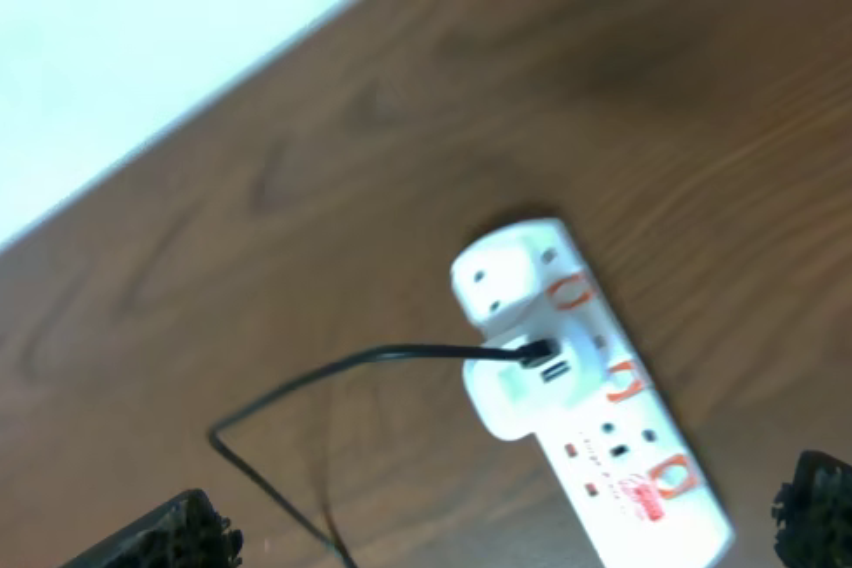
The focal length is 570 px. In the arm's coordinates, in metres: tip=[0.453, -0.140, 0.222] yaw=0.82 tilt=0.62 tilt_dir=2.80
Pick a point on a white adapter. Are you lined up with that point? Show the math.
White adapter: pixel (579, 399)
Spot straight below the gripper: (595, 428)
Gap right in the image ≈ -0.005 m
Gap up in the image ≈ 0.016 m
Image right, in the arm's axes = (cos(yaw), sin(yaw)) = (cos(0.82), sin(0.82)) = (0.682, 0.731)
Image up, in the arm's axes = (-sin(yaw), cos(yaw)) = (-0.731, 0.682)
Move = gap right × image right + gap up × image up = -0.005 × (0.682, 0.731) + 0.016 × (-0.731, 0.682) = (-0.015, 0.007) m
Goal = tip + move = (0.453, -0.140) + (-0.015, 0.007) = (0.438, -0.133) m
Distance to move = √((-0.015)² + 0.007²) = 0.017 m
Lined up (within 0.02 m)? 0.017 < 0.02, so yes
